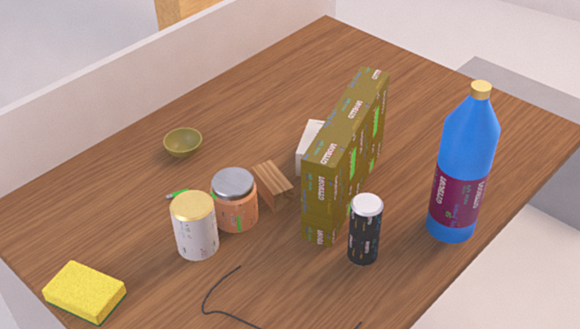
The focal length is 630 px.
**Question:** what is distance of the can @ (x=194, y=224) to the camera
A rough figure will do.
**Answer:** ~105cm

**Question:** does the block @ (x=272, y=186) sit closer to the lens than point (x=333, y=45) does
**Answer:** Yes

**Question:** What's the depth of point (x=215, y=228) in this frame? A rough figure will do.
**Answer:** ~110cm

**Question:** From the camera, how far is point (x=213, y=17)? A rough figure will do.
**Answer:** ~145cm

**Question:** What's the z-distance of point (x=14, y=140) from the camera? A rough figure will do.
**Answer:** ~121cm

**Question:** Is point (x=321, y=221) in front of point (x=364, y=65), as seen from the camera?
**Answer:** Yes

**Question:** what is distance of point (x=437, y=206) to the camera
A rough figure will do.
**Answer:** ~111cm

